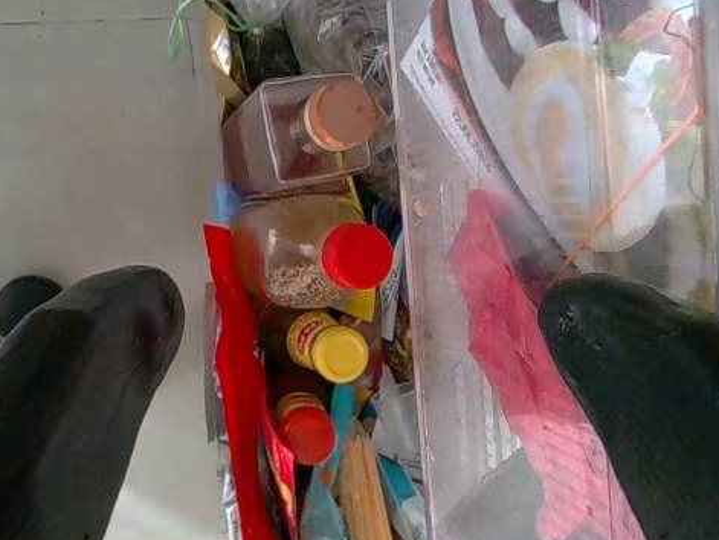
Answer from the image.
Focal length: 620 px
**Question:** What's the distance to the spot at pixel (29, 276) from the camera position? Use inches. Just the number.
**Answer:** 23.1

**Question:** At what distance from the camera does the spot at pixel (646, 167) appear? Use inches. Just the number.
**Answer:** 4.1

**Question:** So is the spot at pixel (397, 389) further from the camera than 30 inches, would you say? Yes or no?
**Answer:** no

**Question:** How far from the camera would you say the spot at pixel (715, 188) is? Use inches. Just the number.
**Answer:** 3.8

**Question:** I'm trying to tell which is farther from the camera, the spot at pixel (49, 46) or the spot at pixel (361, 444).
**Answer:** spot at pixel (49, 46)

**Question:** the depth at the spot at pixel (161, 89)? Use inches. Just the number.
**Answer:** 24.1

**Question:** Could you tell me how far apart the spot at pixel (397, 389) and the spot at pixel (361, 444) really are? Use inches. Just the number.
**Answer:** 1.9

